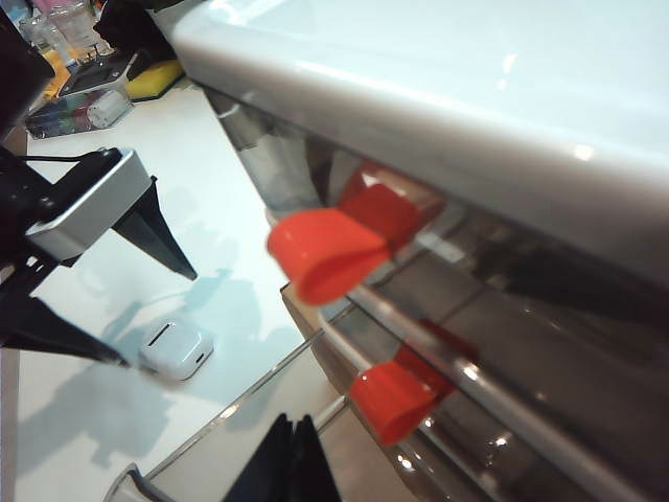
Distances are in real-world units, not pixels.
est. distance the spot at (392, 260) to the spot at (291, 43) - 4.1 centimeters
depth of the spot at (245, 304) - 41.0 centimeters
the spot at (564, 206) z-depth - 4.2 centimeters
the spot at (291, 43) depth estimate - 8.0 centimeters
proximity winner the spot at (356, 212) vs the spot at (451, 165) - the spot at (451, 165)
